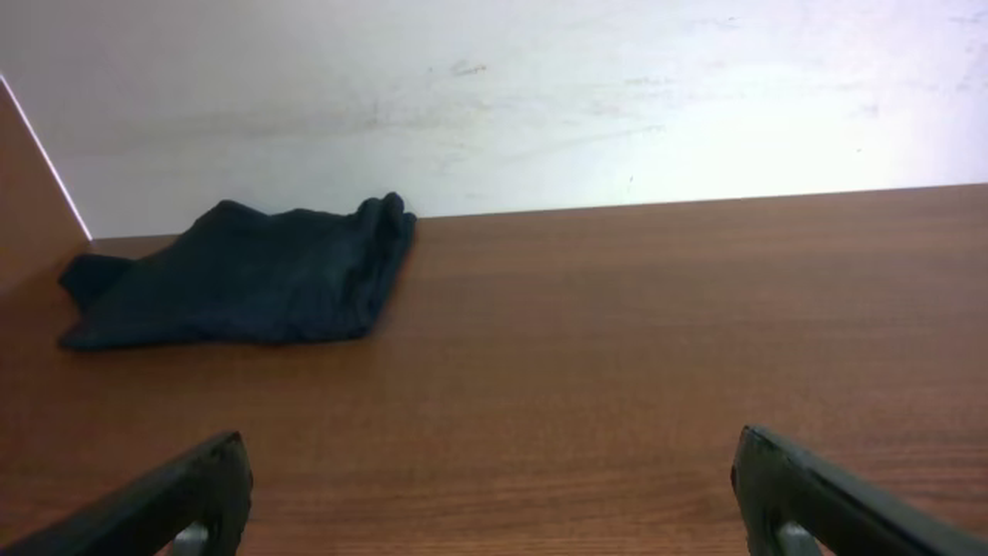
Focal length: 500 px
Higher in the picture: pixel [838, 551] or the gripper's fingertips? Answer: the gripper's fingertips
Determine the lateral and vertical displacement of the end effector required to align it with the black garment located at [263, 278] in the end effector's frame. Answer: left by 225 millimeters / down by 140 millimeters
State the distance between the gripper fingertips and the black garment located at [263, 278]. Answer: roughly 448 millimeters
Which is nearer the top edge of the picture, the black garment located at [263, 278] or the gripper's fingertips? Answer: the black garment located at [263, 278]
